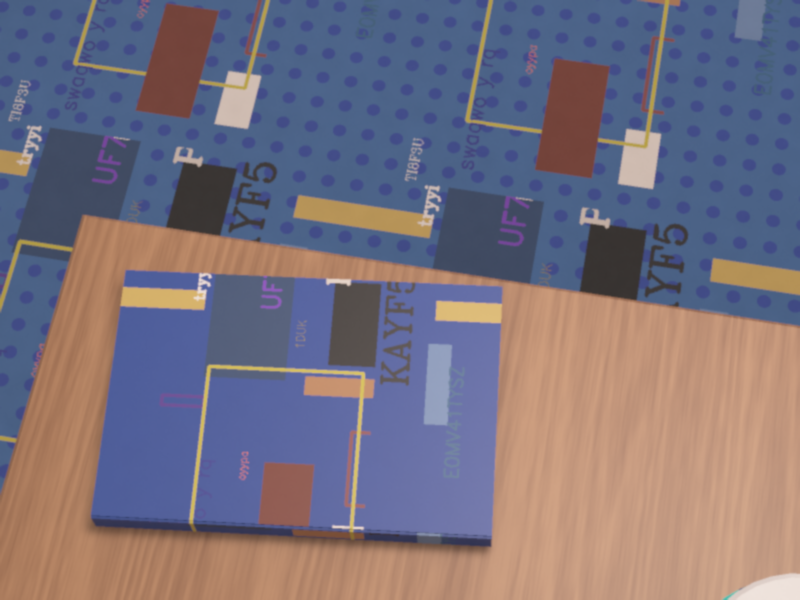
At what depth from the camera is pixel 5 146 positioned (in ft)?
5.22

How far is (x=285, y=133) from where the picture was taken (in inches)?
62.46

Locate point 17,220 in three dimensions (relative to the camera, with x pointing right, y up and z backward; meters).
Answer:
(-0.338, 0.070, -1.558)

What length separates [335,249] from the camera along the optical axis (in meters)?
1.54

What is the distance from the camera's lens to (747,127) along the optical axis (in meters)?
1.57

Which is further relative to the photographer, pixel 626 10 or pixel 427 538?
pixel 626 10

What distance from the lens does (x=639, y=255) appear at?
1525 mm

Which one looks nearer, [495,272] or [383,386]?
[383,386]

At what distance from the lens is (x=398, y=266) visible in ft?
2.64

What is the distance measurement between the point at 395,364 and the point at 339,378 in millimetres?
25

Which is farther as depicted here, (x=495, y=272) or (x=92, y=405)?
(x=495, y=272)

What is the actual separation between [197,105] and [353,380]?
0.88 m

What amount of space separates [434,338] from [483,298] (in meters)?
0.03

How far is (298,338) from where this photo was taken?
778 millimetres

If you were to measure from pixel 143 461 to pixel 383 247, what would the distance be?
0.79m

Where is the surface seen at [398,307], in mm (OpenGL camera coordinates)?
(-1, -3, -783)

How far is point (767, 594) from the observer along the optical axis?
1.974ft

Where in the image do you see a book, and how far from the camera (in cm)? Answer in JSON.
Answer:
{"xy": [302, 408], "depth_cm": 76.4}
